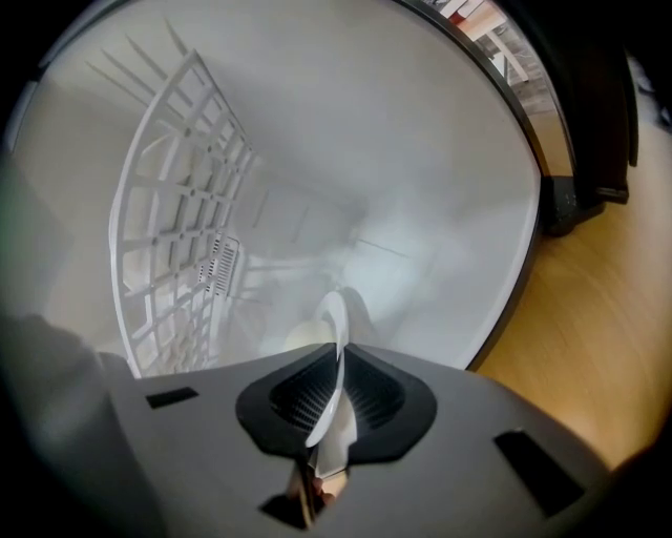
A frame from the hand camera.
Question: Estimate depth: pixel (279, 272).
(A) 225mm
(B) 123mm
(C) 68mm
Answer: (A) 225mm

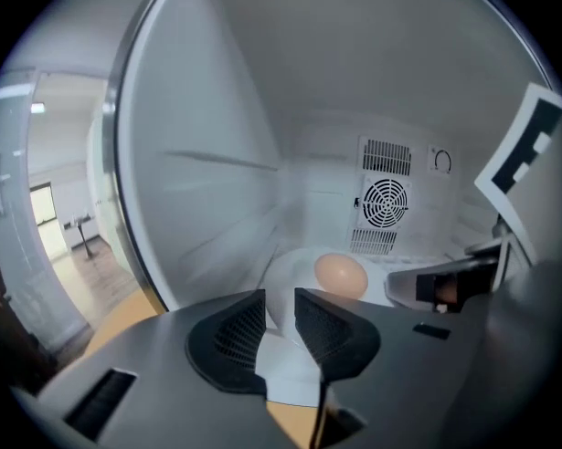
Question: Estimate depth: pixel (368, 220).
(A) 200mm
(B) 75mm
(C) 122mm
(D) 46mm
Answer: (A) 200mm

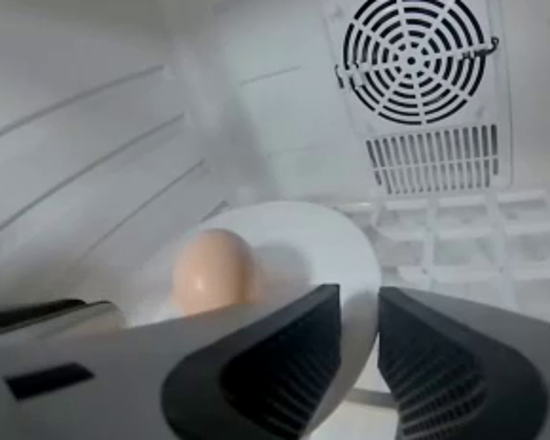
Question: Estimate depth: pixel (222, 135).
(A) 729mm
(B) 493mm
(C) 334mm
(D) 226mm
Answer: (D) 226mm

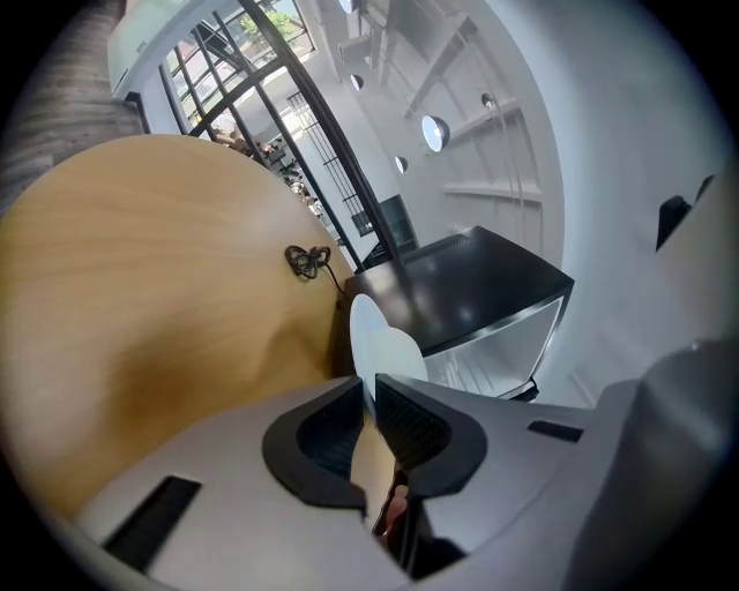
Question: Estimate depth: pixel (428, 266).
(A) 655mm
(B) 1691mm
(C) 1052mm
(D) 407mm
Answer: (D) 407mm

